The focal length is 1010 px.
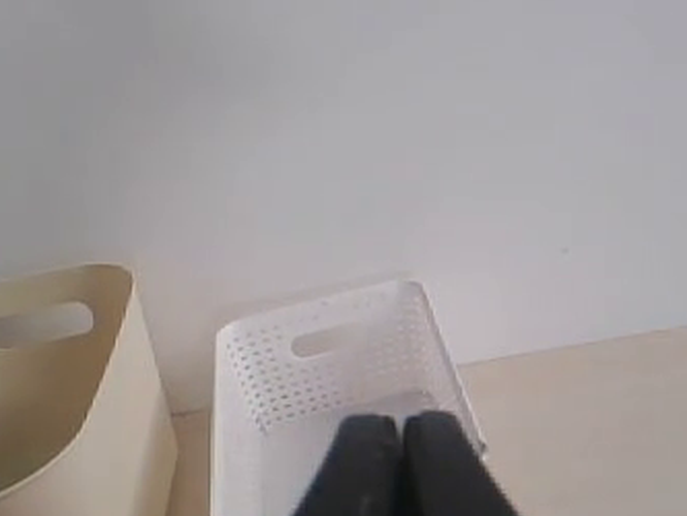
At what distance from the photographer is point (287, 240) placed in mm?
702

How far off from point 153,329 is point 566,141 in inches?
12.64

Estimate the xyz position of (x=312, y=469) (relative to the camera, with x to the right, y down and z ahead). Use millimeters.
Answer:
(-20, 139, 682)

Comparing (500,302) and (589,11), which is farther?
(500,302)

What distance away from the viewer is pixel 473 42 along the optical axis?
2.053 feet

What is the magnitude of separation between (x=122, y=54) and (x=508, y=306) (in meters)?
0.315

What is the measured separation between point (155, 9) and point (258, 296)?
215 mm

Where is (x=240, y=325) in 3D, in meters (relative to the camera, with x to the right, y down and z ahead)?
(-0.070, 0.046, 0.701)

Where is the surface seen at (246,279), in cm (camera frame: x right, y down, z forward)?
(-6.8, 1.5, 71.9)

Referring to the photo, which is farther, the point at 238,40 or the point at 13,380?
the point at 13,380

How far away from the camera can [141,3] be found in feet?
2.030

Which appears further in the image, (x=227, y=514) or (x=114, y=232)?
(x=114, y=232)

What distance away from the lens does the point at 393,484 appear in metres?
0.100

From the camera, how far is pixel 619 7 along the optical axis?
0.612m

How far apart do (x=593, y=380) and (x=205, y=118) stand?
1.039ft

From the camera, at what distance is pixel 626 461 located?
624 millimetres

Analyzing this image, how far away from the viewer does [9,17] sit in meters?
0.626

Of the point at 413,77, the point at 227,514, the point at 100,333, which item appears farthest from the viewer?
the point at 100,333

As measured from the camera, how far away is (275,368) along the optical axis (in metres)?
0.714

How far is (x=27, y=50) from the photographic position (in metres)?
0.637

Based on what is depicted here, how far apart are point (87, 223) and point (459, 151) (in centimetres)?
25.6

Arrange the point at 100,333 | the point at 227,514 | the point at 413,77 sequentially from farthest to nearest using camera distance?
the point at 100,333 > the point at 413,77 > the point at 227,514

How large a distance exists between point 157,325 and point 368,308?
15.9cm
